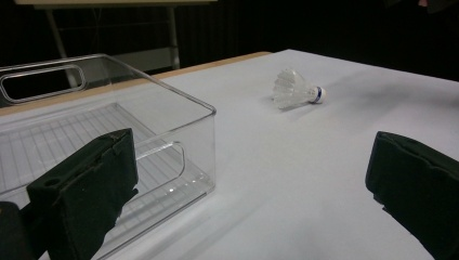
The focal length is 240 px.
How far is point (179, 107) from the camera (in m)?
0.21
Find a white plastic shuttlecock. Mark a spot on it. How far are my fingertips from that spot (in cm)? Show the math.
Where the fingertips would meet: pixel (249, 145), depth ≈ 11.4 cm
White plastic shuttlecock: pixel (293, 90), depth ≈ 34.6 cm
Forward = object depth - fingertip depth = 34.6 - 11.4 = 23.2 cm
Right of the fingertips ≈ 8.5 cm
Down from the fingertips ≈ -6.6 cm
Total distance = √(forward² + right² + down²) = √(23.2² + 8.5² + (-6.6)²) = 25.6 cm
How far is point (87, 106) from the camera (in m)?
0.36
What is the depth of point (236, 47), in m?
2.28
